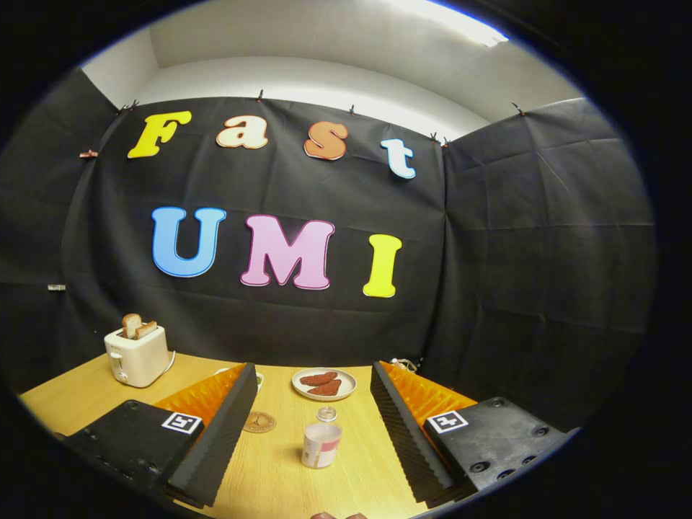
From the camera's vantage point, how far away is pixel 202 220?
0.757 metres

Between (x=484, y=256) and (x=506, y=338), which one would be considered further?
(x=484, y=256)

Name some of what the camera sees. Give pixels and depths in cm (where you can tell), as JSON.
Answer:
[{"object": "bottle", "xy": [321, 445], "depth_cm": 23.7}, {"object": "pale cup", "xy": [258, 378]}, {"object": "coaster", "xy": [259, 422], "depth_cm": 36.1}]

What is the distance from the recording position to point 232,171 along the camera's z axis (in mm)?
808

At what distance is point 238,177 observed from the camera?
815 millimetres

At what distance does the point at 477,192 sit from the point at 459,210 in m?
0.147

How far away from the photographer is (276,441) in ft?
1.019

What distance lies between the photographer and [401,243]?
1028 mm

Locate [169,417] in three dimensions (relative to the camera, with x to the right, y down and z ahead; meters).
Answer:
(-0.065, 0.069, 0.050)

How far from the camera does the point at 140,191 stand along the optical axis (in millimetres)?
666

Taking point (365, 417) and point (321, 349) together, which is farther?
point (321, 349)

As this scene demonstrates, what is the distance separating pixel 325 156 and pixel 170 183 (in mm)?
678

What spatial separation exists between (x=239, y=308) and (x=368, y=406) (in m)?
0.587

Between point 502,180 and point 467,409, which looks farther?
point 502,180

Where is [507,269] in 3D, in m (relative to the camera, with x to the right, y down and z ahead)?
(0.690, 0.040, 0.829)

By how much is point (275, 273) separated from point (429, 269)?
70.1 cm

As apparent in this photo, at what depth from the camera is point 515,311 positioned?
753mm

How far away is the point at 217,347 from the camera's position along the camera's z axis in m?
0.741
